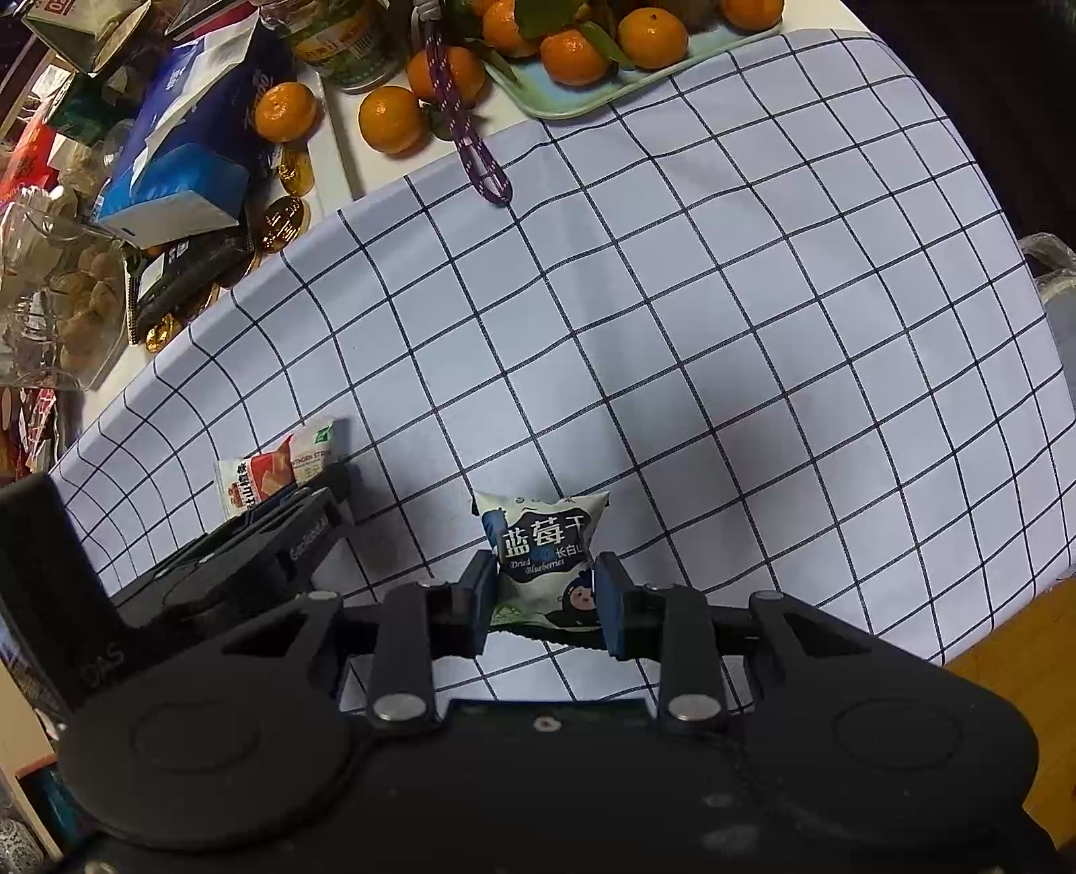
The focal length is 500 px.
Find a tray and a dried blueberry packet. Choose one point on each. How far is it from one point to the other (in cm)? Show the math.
Tray: at (536, 92), depth ≈ 23.7 cm
Dried blueberry packet: at (539, 541), depth ≈ 13.9 cm
Gap across the image ≈ 22.8 cm
Depth gap = 23.7 − 13.9 = 9.8 cm
Straight-line distance = √(gap across the image² + depth gap²) = √(22.8² + 9.8²) = 24.8 cm
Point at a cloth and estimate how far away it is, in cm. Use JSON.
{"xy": [748, 304], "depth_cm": 22.3}
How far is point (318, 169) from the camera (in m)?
0.25
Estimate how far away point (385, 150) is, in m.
0.24
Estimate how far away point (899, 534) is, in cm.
20.8
